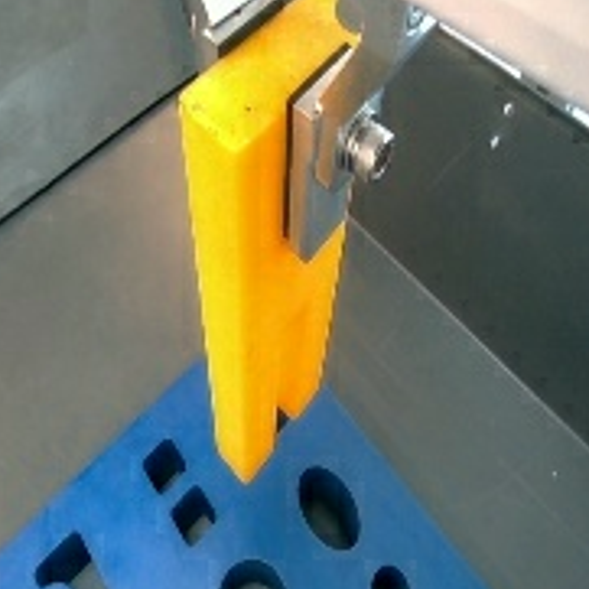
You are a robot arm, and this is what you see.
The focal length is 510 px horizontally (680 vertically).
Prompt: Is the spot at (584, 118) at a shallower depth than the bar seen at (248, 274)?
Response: Nope

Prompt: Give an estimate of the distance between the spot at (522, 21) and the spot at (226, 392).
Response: 14.2 centimeters

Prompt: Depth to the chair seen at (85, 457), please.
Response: Not in frame

